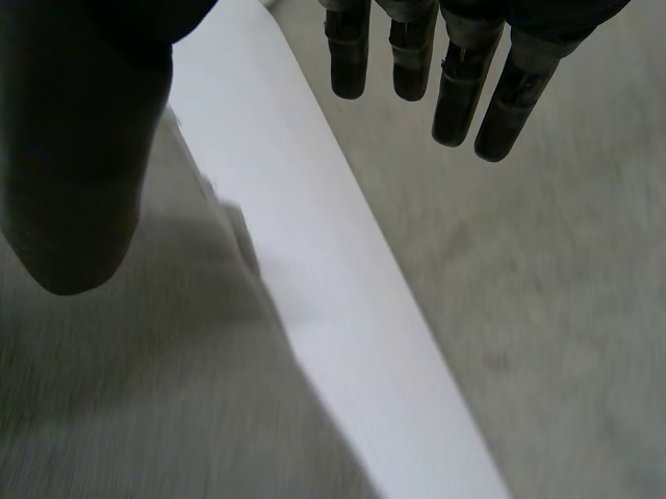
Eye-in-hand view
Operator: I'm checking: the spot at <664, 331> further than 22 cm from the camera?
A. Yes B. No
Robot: A. Yes
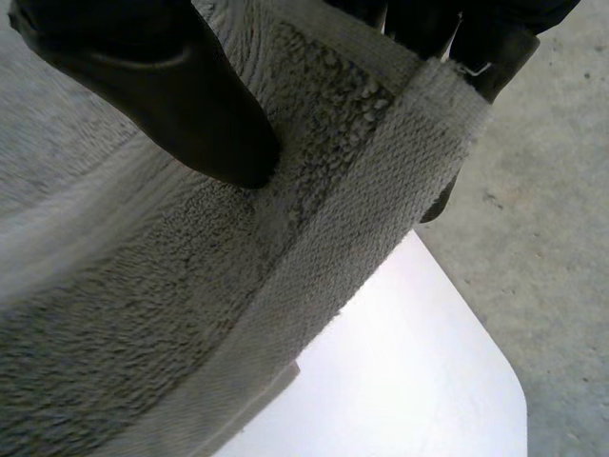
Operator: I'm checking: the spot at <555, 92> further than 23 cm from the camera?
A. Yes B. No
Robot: A. Yes
